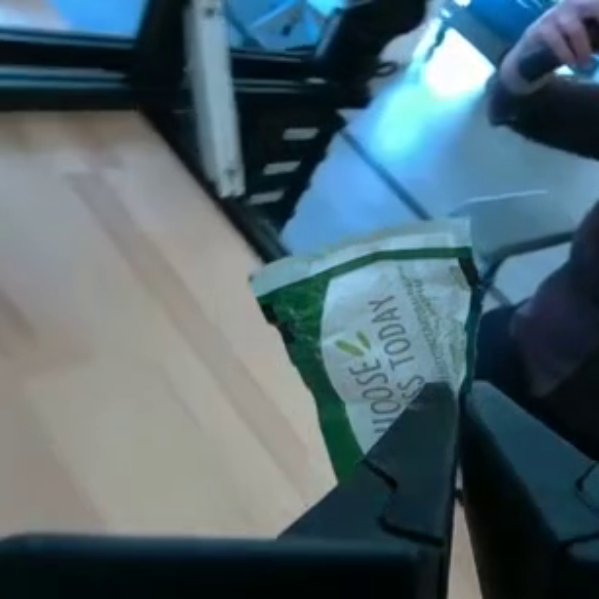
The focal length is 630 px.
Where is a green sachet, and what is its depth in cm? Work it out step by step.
Position in the image: (367, 305)
Edge pixels: (301, 372), (479, 292)
Span in the image = sqrt((479 - 301)^2 + (372 - 292)^2) = 195 px
Actual span ≈ 3.2 cm
Depth = focal length * actual span / span in the image = 630 * 3.2 / 195 = 10.3 cm
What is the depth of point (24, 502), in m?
0.274
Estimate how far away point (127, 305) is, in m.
0.375
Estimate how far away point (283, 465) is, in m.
0.357
